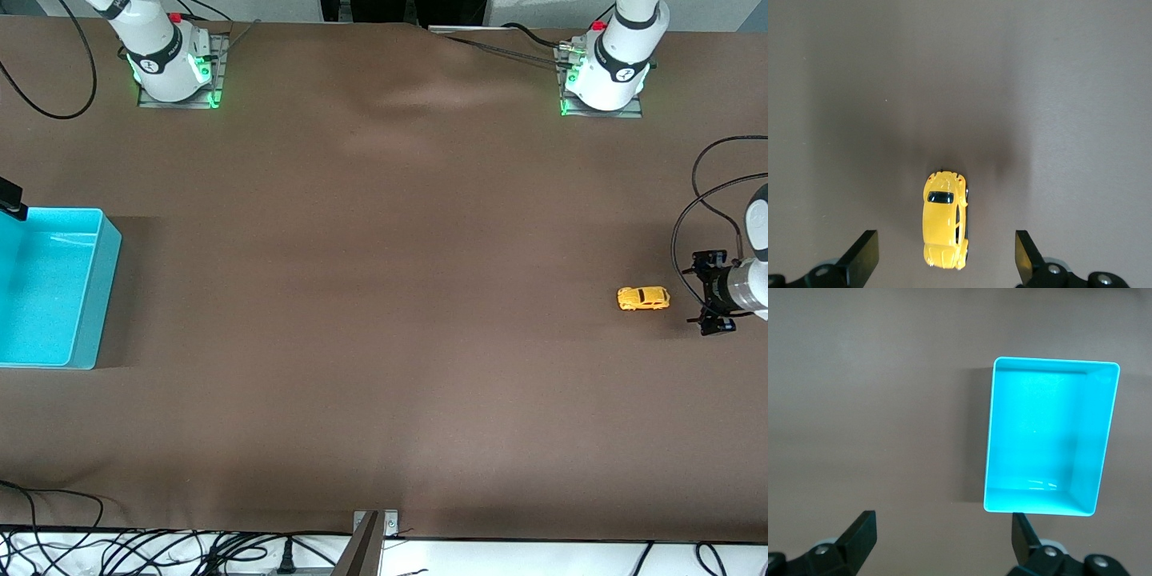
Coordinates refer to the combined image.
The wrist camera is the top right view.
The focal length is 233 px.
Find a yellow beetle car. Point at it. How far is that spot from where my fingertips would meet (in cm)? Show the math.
Where the fingertips would meet: pixel (947, 234), depth: about 16.4 cm
Yellow beetle car: pixel (946, 219), depth: about 20.8 cm
Forward = object depth - fingertip depth = 20.8 - 16.4 = 4.4 cm
Right of the fingertips: about -0.3 cm
Down from the fingertips: about 0.3 cm
Total distance = sqrt(forward^2 + right^2 + down^2) = sqrt(4.4^2 + (-0.3)^2 + 0.3^2) = 4.4 cm
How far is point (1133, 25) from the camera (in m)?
0.19
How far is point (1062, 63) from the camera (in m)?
0.21
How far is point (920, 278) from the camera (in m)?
0.27
